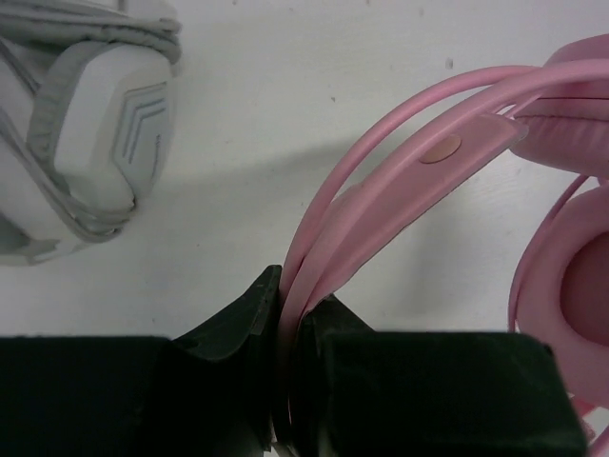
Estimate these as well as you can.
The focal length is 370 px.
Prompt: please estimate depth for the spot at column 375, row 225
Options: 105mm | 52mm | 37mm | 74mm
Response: 105mm

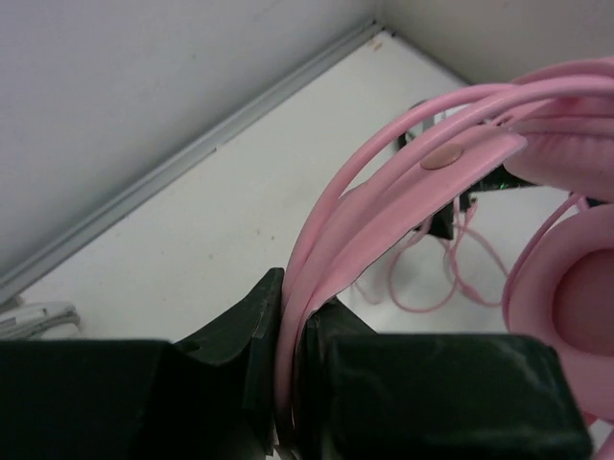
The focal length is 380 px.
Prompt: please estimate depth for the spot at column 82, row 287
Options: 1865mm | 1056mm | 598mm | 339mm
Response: 598mm

